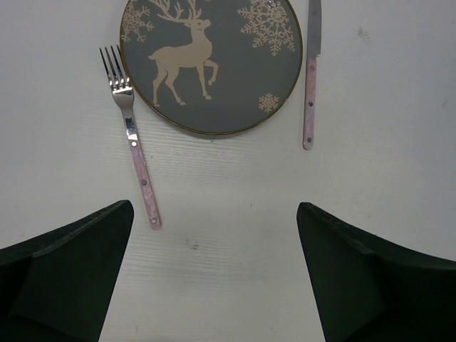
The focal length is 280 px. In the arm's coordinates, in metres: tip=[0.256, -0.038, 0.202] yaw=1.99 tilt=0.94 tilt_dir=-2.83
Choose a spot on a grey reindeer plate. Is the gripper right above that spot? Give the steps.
Grey reindeer plate: pixel (210, 63)
Spot straight below the gripper: (196, 197)
Offset right in the image ≈ 0.014 m
Offset up in the image ≈ 0.161 m
Image right, in the arm's axes = (cos(yaw), sin(yaw)) = (cos(1.99), sin(1.99)) = (-0.407, 0.913)
Image up, in the arm's axes = (-sin(yaw), cos(yaw)) = (-0.913, -0.407)
Move = offset right × image right + offset up × image up = 0.014 × (-0.407, 0.913) + 0.161 × (-0.913, -0.407) = (-0.153, -0.053) m
New position = tip + move = (0.256, -0.038) + (-0.153, -0.053) = (0.103, -0.091) m
Distance to move = √((-0.153)² + (-0.053)²) = 0.162 m
Lined up (within 0.02 m)? 0.162 ≥ 0.02, so no
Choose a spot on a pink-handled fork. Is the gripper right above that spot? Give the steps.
Pink-handled fork: pixel (134, 143)
Spot straight below the gripper: (196, 197)
Offset right in the image ≈ -0.074 m
Offset up in the image ≈ 0.062 m
Image right, in the arm's axes = (cos(yaw), sin(yaw)) = (cos(1.99), sin(1.99)) = (-0.407, 0.913)
Image up, in the arm's axes = (-sin(yaw), cos(yaw)) = (-0.913, -0.407)
Move = offset right × image right + offset up × image up = -0.074 × (-0.407, 0.913) + 0.062 × (-0.913, -0.407) = (-0.026, -0.093) m
New position = tip + move = (0.256, -0.038) + (-0.026, -0.093) = (0.230, -0.131) m
Distance to move = √((-0.026)² + (-0.093)²) = 0.097 m
Lined up (within 0.02 m)? 0.097 ≥ 0.02, so no
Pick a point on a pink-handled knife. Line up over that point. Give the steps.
Pink-handled knife: pixel (311, 78)
Spot straight below the gripper: (196, 197)
Offset right in the image ≈ 0.143 m
Offset up in the image ≈ 0.152 m
Image right, in the arm's axes = (cos(yaw), sin(yaw)) = (cos(1.99), sin(1.99)) = (-0.407, 0.913)
Image up, in the arm's axes = (-sin(yaw), cos(yaw)) = (-0.913, -0.407)
Move = offset right × image right + offset up × image up = 0.143 × (-0.407, 0.913) + 0.152 × (-0.913, -0.407) = (-0.197, 0.069) m
New position = tip + move = (0.256, -0.038) + (-0.197, 0.069) = (0.059, 0.031) m
Distance to move = √((-0.197)² + 0.069²) = 0.209 m
Lined up before the move (within 0.02 m)? 0.209 ≥ 0.02, so no
